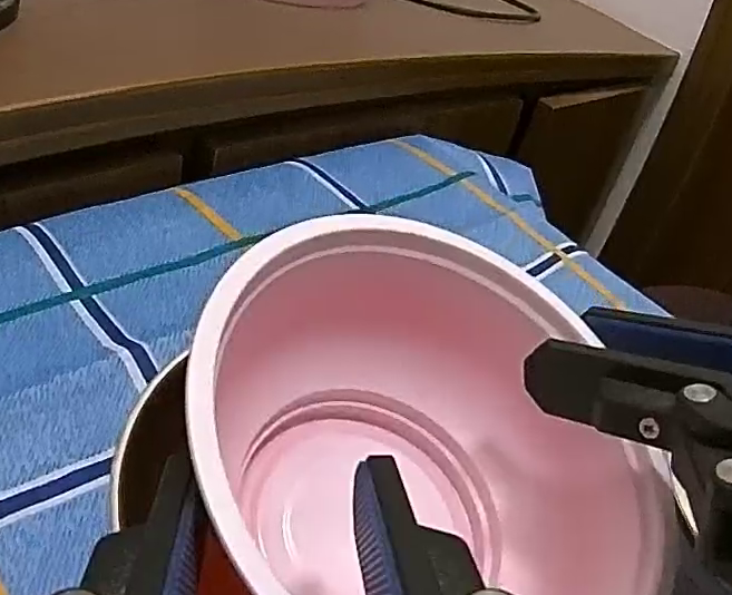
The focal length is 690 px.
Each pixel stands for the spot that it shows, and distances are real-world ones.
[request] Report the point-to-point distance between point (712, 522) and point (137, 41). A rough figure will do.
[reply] 370 mm
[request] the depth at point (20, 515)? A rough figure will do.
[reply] 176 mm
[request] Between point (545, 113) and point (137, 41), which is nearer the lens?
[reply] point (137, 41)
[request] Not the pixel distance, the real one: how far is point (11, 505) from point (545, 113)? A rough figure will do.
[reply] 559 mm
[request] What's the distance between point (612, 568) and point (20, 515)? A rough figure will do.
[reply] 162 mm
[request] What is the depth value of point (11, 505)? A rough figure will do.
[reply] 177 mm
